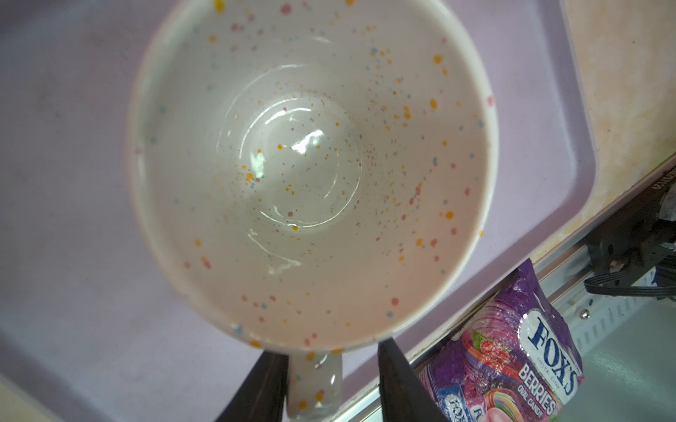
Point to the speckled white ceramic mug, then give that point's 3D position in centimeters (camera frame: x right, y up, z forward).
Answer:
(311, 164), at (-1.3, 2.3, 13.8)

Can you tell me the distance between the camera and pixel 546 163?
0.614 feet

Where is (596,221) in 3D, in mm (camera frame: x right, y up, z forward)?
(242, -13, 217)

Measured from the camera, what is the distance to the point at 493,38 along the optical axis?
0.521ft

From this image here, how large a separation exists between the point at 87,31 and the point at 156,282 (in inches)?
4.89

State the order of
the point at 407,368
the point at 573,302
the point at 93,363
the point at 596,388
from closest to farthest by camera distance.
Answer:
the point at 407,368, the point at 93,363, the point at 573,302, the point at 596,388

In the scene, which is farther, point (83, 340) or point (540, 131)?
point (540, 131)

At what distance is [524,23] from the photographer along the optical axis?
0.531ft

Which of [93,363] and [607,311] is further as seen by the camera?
[607,311]

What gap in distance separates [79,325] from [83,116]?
0.357 ft

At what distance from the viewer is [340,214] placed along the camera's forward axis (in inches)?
5.75

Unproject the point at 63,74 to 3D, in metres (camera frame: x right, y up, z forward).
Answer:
(-0.130, 0.059, 0.113)

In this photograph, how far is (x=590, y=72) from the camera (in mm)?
185

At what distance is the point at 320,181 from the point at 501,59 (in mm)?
149

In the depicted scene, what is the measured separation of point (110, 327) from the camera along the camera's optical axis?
0.138 meters

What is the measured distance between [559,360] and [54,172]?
0.361 meters

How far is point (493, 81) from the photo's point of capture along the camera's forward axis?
0.540 ft

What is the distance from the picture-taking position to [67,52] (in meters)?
0.112
